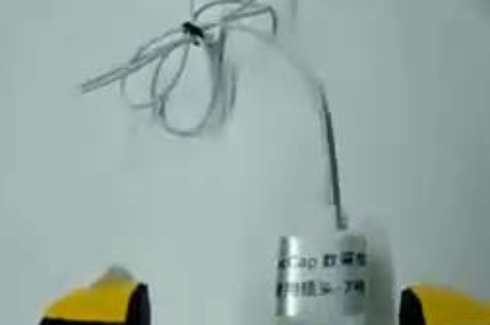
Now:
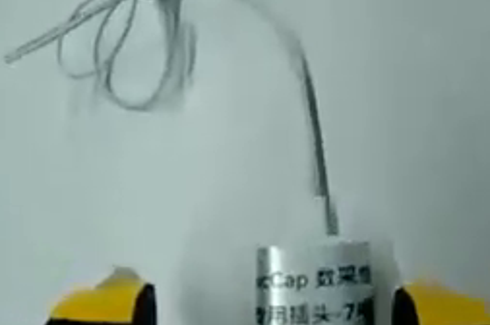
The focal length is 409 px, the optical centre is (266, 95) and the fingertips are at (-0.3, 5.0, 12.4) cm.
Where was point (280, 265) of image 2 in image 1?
[296, 250]
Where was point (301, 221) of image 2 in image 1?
[315, 220]
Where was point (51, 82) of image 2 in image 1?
[110, 111]
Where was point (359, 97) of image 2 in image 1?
[369, 128]
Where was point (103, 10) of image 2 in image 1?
[160, 55]
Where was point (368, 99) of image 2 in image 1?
[377, 130]
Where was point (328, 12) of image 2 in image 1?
[346, 58]
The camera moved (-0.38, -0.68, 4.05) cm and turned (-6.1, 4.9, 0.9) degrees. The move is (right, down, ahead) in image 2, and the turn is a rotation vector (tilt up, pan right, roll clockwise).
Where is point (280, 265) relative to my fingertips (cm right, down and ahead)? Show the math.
Same point in image 1: (296, 250)
Lens distortion: significant, but it mostly cancels in the depth
With the camera's turn undone = (296, 250) rotated by (6.1, -4.9, -0.9) degrees = (263, 201)
Parallax in y = 201 − 265 = -64 px
Pixels from centre = 201 − 95 = 106 px
Depth = (focal length × move down − pixels from centre × move ahead) / parallax = (409 × (-0.68) − 106 × 4.05) / (-64) = (-278.12 − 429.3) / (-64) = -707.42 / (-64) = 11.1 cm
Right of the camera ≈ 0.4 cm
Down from the camera ≈ 4.9 cm
From the fingertips = (right, down, depth) − fingertips = (0.4, 4.9, 11.1) − (-0.3, 5.0, 12.4) = (0.7, -0.1, -1.3) cm
Would the fingertips close on that exact spot? yes
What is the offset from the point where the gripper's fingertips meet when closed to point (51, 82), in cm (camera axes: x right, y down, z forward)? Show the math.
Same point in image 1: (110, 111)
Lens distortion: too large to triangulate
Estimated depth ≈ 20.5 cm
Right of the camera ≈ -12.0 cm
Down from the camera ≈ -0.7 cm
From the fingertips = (right, down, depth) − fingertips = (-12.0, -0.7, 20.5) − (-0.3, 5.0, 12.4) = (-11.7, -5.7, 8.1) cm
Would the fingertips close on that exact spot? no
